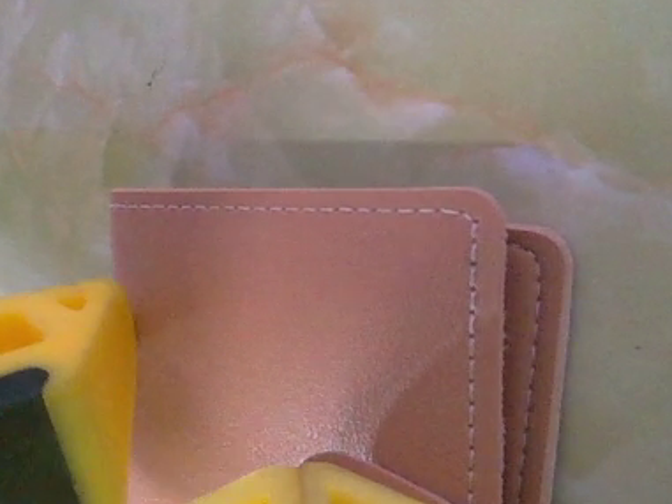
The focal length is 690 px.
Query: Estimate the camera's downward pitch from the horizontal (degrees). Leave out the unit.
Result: 56
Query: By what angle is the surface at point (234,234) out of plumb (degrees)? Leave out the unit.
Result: 86
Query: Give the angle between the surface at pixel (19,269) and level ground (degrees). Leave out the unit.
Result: 0
